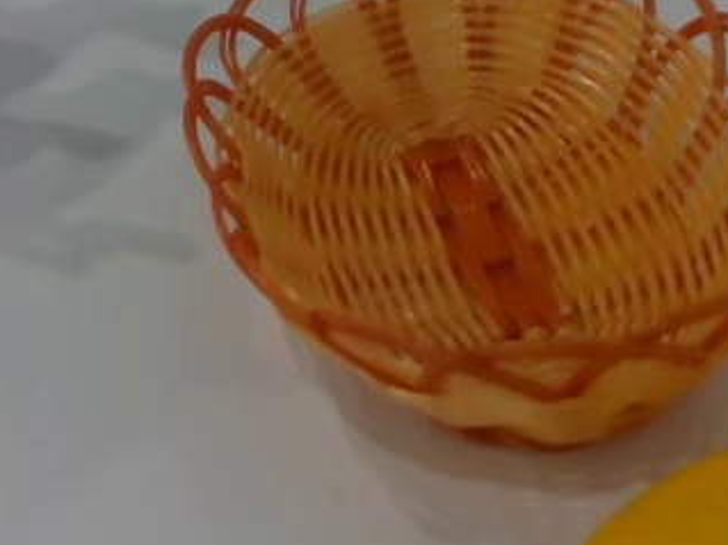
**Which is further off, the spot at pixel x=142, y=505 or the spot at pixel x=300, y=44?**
The spot at pixel x=300, y=44

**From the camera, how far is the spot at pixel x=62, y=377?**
32.7 cm

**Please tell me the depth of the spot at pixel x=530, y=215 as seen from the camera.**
32.2 cm

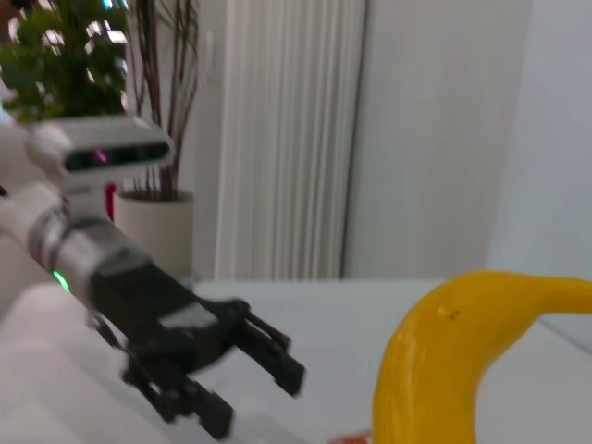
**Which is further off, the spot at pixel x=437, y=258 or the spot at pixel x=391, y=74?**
The spot at pixel x=391, y=74

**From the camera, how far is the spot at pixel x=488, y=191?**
103.7 cm

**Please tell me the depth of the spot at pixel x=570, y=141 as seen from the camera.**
65.7 cm

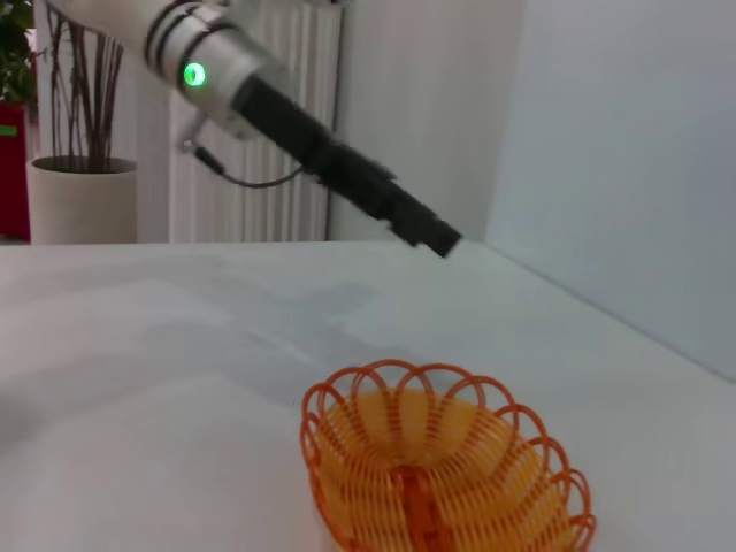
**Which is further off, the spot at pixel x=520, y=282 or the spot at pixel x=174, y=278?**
The spot at pixel x=520, y=282

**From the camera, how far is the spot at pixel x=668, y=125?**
63.0 cm

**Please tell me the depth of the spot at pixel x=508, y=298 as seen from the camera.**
71.2 cm

